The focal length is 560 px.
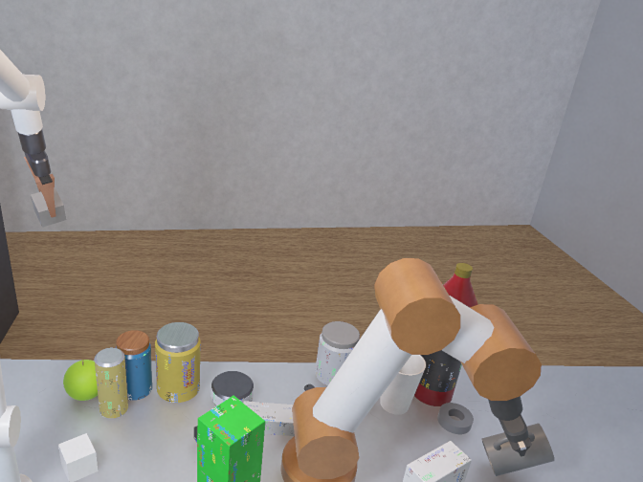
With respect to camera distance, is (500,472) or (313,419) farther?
(500,472)

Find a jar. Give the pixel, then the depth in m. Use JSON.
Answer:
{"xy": [177, 361], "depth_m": 1.035}

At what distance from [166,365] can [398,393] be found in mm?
453

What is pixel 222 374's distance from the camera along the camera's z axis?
1.127 m

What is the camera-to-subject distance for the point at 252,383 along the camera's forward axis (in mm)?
1117

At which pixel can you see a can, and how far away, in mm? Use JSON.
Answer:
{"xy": [232, 386], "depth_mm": 1099}

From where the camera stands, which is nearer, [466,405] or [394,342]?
[394,342]

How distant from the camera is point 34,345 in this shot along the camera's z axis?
2.497m

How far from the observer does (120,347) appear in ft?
3.353

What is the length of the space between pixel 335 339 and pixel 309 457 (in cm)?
29.1

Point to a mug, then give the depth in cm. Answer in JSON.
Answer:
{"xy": [513, 459], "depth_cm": 99.2}

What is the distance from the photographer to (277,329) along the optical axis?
282.8 cm

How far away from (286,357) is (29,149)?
6.144 feet

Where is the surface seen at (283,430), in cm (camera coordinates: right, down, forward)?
(-7.1, 35.8, 104.4)

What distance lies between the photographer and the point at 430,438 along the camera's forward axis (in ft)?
3.581

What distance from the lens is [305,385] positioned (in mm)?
1173

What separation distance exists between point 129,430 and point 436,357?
607mm

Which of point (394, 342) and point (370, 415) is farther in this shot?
point (370, 415)

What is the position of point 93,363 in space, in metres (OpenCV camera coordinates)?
(-0.445, 0.240, 1.057)

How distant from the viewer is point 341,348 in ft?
3.719
